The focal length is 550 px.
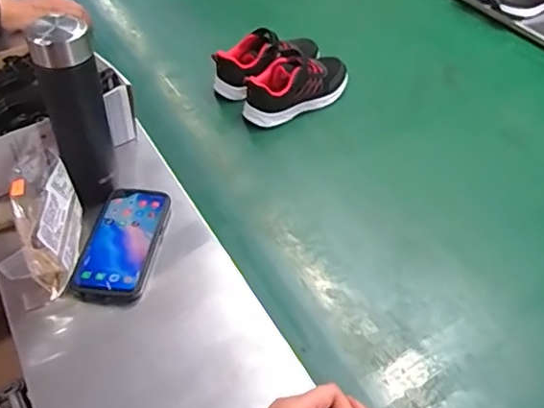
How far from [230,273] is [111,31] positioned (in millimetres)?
622

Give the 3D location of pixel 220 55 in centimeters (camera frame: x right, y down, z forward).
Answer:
(-8.2, -23.4, 86.3)

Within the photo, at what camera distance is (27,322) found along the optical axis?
585 mm

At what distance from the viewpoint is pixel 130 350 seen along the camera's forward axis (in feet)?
1.880

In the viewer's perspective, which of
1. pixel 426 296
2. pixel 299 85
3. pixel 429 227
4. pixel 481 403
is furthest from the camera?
pixel 299 85

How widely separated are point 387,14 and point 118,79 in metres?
0.641

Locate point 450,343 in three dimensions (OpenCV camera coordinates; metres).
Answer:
(0.195, 0.152, 0.594)

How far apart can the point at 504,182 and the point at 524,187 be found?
0.027 meters

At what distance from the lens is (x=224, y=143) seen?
839 millimetres

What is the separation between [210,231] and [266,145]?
21.2 centimetres

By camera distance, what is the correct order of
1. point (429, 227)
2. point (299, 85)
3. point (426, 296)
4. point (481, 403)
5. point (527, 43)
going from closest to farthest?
point (481, 403) → point (426, 296) → point (429, 227) → point (299, 85) → point (527, 43)

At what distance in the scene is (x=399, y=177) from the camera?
2.521 feet

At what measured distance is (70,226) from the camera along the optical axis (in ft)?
2.010

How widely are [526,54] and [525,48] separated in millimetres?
22

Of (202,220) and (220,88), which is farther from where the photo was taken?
(220,88)

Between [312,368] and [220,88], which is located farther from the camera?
[220,88]

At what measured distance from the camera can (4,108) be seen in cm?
68.8

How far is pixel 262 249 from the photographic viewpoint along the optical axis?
0.684 meters

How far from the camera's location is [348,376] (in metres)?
0.570

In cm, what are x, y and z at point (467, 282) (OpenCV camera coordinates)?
(23.4, 9.4, 65.0)

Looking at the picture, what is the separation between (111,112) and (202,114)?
17.0 cm

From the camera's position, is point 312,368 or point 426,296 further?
point 426,296

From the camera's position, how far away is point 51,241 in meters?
0.575
